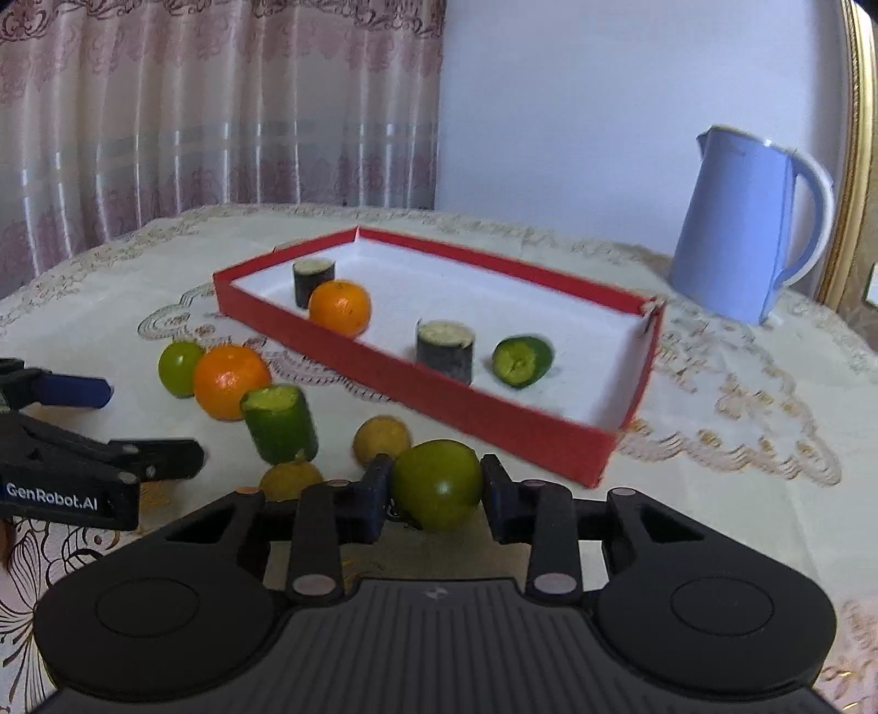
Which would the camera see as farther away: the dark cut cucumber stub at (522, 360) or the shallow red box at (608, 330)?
shallow red box

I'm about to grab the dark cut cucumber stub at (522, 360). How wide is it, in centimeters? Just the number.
3.5

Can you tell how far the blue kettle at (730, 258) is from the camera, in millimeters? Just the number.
377

